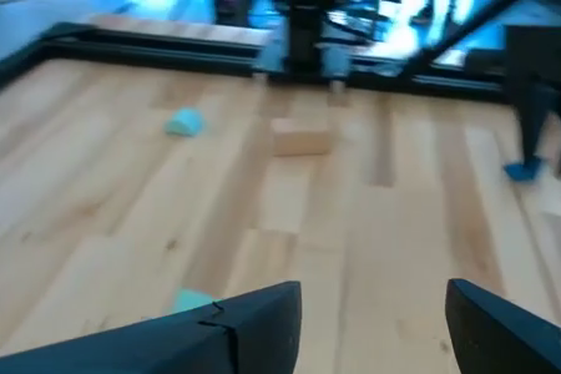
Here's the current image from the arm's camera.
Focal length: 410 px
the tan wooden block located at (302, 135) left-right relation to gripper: left
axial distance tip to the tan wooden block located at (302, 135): 345 mm
